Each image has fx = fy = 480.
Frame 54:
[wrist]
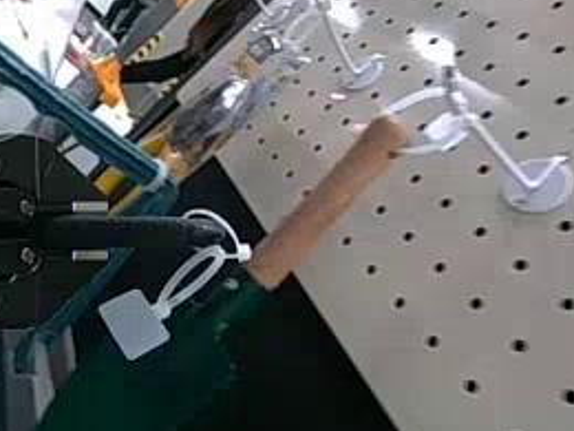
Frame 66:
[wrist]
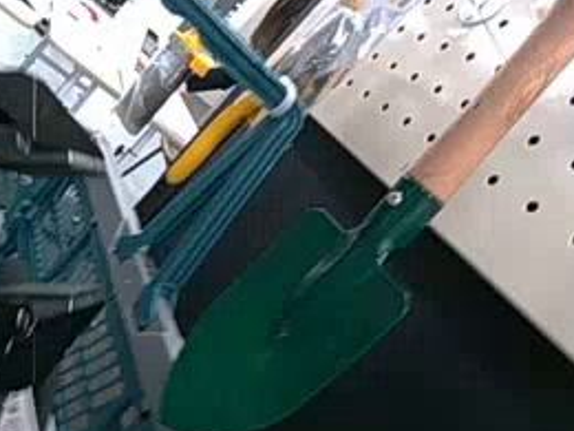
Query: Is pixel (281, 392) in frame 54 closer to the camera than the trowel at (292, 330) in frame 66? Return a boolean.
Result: false
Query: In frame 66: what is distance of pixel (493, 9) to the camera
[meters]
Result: 0.326 m
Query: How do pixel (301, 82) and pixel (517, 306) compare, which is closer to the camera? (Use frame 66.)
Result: pixel (517, 306)
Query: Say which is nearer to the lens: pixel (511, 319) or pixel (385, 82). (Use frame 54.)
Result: pixel (511, 319)
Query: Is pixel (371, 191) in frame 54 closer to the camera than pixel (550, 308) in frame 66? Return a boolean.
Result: false
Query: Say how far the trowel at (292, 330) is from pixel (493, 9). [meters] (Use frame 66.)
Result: 0.276 m
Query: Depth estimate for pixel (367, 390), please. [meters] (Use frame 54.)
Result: 0.255 m
